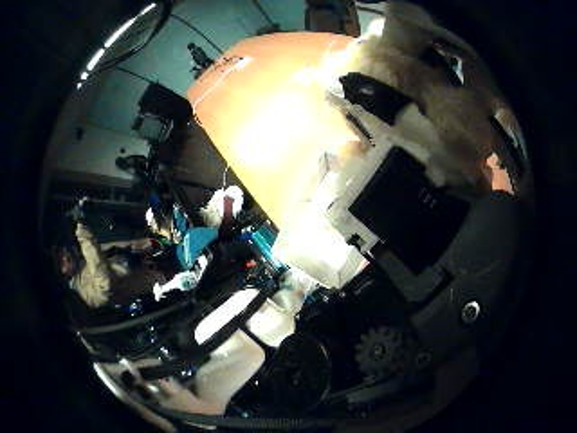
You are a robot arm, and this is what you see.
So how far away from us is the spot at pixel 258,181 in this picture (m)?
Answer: about 0.603m
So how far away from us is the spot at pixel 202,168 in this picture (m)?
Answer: about 2.137m
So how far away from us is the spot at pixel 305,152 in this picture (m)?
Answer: about 0.531m
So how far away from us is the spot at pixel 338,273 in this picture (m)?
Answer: about 0.435m
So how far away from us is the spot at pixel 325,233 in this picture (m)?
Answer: about 0.481m
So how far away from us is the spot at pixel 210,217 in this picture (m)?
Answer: about 1.266m
